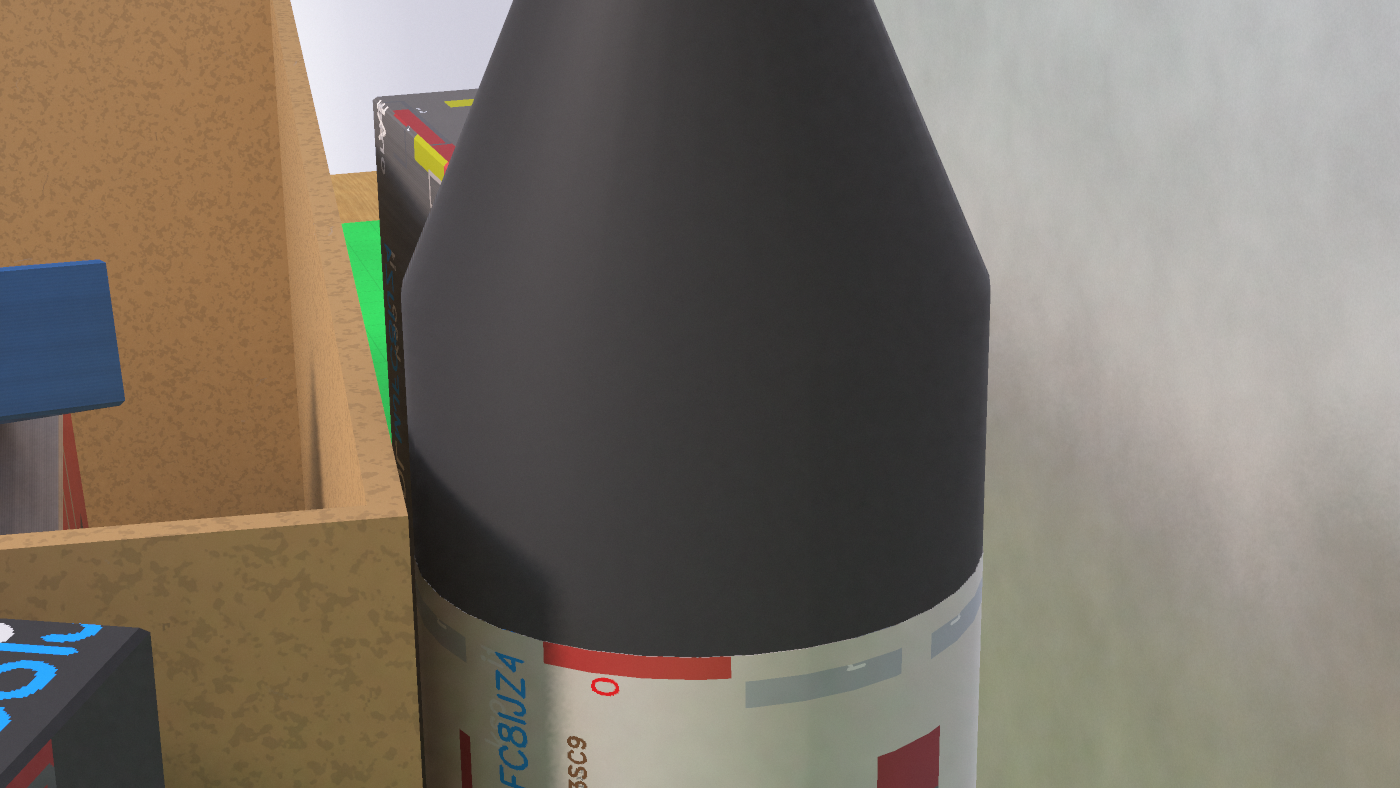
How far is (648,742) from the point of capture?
29.0 cm

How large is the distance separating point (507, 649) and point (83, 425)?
1.333ft

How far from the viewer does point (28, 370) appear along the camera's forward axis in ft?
1.417

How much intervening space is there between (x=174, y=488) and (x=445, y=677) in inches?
15.50

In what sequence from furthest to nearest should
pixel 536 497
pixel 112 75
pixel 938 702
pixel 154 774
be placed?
pixel 112 75, pixel 938 702, pixel 536 497, pixel 154 774

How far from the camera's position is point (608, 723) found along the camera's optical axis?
0.952ft

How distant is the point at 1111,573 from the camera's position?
0.836 m

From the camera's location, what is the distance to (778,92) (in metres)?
0.278

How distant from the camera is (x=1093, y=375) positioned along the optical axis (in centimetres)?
83.2

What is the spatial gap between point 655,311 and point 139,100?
40.5 cm

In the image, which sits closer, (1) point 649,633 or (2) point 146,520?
(1) point 649,633

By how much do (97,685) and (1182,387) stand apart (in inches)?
22.91

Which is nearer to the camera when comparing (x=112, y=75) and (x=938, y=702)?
(x=938, y=702)

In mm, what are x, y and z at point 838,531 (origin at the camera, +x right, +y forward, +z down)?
(16, 284, 16)

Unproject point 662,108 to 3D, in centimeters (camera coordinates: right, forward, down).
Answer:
(-0.4, 27.6, -3.3)

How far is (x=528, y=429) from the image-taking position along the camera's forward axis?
282 mm

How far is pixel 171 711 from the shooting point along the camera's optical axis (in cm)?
27.8

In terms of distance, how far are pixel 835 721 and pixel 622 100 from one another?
0.080 metres

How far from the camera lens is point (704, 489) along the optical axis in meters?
0.278

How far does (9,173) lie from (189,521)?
39.8 centimetres

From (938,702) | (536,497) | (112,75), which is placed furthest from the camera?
(112,75)

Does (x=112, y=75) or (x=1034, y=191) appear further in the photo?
(x=1034, y=191)

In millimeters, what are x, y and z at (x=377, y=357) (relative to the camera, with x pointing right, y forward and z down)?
(-118, 876, -13)
